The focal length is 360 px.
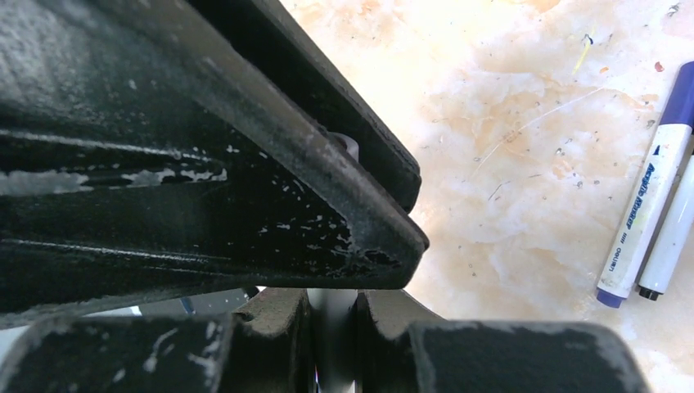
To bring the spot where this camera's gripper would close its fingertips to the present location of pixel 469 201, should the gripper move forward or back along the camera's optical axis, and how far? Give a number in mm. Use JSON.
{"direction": "forward", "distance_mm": 65}

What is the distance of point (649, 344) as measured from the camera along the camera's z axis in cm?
17.4

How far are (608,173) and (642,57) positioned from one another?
61mm

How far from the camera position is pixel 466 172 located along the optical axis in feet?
0.706

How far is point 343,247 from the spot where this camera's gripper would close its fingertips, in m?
0.094

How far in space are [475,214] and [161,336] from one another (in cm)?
20.2

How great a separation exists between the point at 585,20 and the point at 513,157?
81 millimetres

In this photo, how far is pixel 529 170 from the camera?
20.0 centimetres

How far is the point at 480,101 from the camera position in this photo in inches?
8.39

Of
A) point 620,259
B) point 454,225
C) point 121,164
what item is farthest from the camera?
point 454,225

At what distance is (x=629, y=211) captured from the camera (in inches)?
6.84

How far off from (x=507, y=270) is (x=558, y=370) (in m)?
0.188

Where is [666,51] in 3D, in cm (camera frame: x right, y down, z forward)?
(15.9, -7.4, 17.5)

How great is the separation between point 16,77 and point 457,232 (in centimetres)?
20.9

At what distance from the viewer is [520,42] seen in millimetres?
204

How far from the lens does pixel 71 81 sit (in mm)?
37

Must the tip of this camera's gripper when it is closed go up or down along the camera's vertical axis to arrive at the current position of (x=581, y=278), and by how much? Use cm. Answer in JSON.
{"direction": "down", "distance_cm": 2.2}

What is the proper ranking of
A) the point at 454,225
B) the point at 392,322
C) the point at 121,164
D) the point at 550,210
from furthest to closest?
the point at 454,225
the point at 550,210
the point at 392,322
the point at 121,164

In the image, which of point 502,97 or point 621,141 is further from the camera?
point 502,97

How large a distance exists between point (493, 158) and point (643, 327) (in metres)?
0.112

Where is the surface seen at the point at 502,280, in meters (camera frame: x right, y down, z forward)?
(0.090, 0.047, 0.204)

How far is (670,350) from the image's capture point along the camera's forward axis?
17.0cm

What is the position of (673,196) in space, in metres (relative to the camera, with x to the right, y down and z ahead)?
(0.157, -0.001, 0.168)

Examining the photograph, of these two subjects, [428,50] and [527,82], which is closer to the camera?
[527,82]

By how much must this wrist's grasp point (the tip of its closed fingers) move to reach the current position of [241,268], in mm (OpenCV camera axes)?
(-13, -9, -92)

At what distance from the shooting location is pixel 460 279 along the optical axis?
215 mm

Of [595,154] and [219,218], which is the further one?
[595,154]
